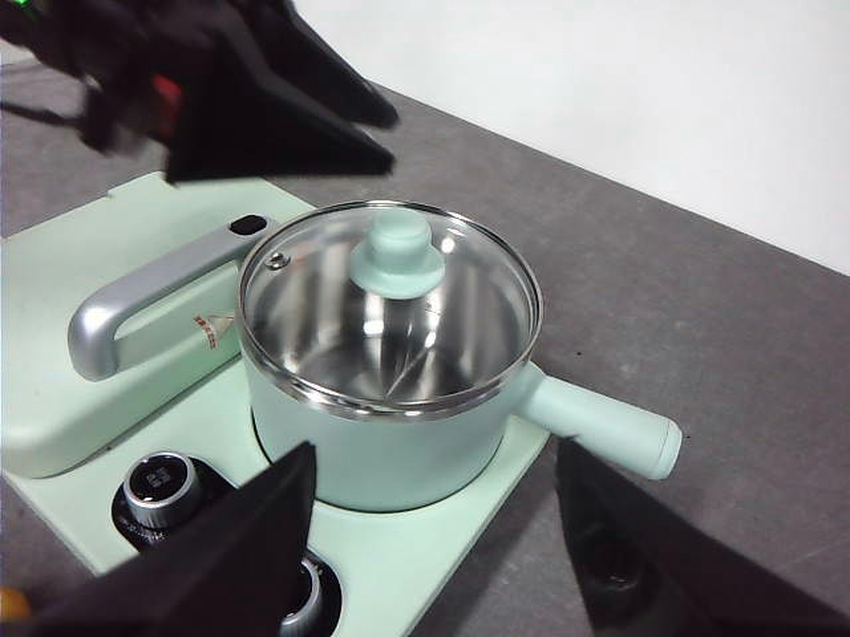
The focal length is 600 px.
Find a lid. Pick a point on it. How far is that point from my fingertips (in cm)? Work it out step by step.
Where the fingertips would meet: at (440, 460), depth ≈ 12.3 cm
Lid: at (429, 275), depth ≈ 29.7 cm
Ahead = object depth − fingertip depth = 29.7 − 12.3 = 17.4 cm
Right of the fingertips ≈ -0.4 cm
Down from the fingertips ≈ -5.0 cm
Distance = √(ahead² + right² + down²) = √(17.4² + (-0.4)² + (-5.0)²) = 18.1 cm
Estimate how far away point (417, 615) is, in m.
0.284
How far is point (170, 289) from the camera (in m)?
0.328
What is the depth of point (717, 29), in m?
0.580
